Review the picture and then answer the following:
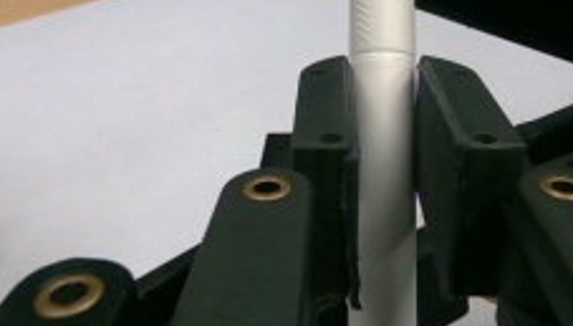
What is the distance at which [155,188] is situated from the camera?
29.5cm

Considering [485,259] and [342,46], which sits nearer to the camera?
[485,259]

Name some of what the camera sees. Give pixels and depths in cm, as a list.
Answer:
- white pen (382, 117): 10.0 cm

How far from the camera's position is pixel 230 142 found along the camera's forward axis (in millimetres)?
329

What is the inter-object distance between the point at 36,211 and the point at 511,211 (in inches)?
10.01

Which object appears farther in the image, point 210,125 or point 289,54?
point 289,54

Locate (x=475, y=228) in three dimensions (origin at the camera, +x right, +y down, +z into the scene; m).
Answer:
(0.027, 0.009, 0.077)

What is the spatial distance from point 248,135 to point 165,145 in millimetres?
48

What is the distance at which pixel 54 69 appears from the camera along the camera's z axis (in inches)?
14.92

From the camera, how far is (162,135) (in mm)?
331

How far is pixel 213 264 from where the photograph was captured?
0.062 meters

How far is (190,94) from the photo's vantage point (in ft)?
1.202

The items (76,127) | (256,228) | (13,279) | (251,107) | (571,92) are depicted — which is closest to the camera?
(256,228)

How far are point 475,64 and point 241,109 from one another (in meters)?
0.199

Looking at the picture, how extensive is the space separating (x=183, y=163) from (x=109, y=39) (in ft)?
0.520

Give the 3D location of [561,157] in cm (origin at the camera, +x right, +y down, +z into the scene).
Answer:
(7.1, -0.1, 13.5)

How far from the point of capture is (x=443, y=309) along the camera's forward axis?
123 millimetres

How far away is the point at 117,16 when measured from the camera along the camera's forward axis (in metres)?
0.448
